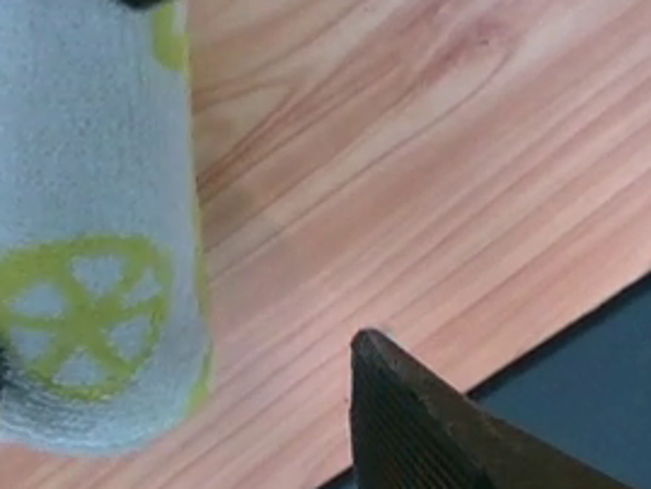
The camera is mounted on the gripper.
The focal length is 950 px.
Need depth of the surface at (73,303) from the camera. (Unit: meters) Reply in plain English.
Measured from the camera, the surface at (73,303) is 0.120 m away.

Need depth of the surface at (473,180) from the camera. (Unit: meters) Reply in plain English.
Measured from the camera, the surface at (473,180) is 0.168 m away.

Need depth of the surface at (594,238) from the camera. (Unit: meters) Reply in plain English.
Measured from the camera, the surface at (594,238) is 0.178 m away.

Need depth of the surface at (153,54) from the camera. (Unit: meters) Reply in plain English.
Measured from the camera, the surface at (153,54) is 0.111 m away.

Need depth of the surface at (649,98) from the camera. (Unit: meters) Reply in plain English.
Measured from the camera, the surface at (649,98) is 0.167 m away.

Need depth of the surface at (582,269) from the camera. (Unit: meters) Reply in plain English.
Measured from the camera, the surface at (582,269) is 0.180 m away.

